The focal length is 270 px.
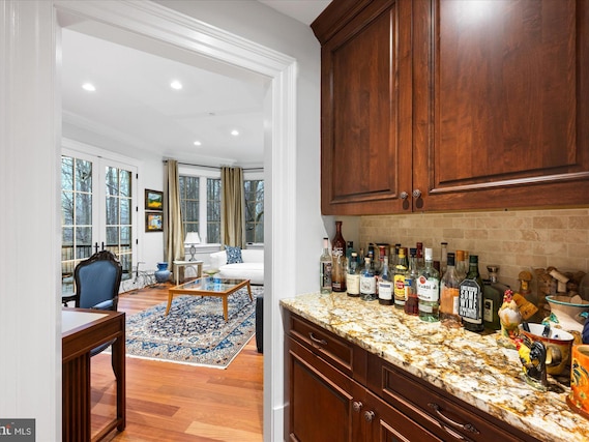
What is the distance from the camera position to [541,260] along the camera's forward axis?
1.05 metres

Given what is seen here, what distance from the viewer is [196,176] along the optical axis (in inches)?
249

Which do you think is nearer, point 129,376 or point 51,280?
point 51,280

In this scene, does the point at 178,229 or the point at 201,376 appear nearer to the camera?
the point at 201,376

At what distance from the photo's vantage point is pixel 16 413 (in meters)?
0.94

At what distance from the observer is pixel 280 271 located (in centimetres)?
151

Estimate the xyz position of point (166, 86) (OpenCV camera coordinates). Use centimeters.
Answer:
(-142, -149, 298)

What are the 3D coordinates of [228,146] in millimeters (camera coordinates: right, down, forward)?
(-1348, -1516, 5468)

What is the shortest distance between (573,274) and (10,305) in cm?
195

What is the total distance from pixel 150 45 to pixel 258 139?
379 cm

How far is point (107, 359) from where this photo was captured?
101 inches

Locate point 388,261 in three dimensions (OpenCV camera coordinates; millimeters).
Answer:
(540, 232, 1539)

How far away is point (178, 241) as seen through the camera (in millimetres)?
5837

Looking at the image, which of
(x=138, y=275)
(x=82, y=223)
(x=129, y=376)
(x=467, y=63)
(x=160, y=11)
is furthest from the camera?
(x=138, y=275)

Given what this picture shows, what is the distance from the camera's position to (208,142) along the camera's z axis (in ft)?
17.1

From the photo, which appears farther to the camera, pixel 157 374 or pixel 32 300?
pixel 157 374

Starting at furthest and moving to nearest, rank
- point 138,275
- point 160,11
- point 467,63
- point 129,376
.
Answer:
point 138,275
point 129,376
point 160,11
point 467,63

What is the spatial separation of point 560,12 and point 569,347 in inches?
35.9

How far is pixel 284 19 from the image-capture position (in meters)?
1.52

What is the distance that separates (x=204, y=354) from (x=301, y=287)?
170 centimetres

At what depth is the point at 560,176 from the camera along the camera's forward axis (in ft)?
2.45

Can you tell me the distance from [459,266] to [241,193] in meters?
5.94

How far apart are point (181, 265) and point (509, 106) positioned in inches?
227
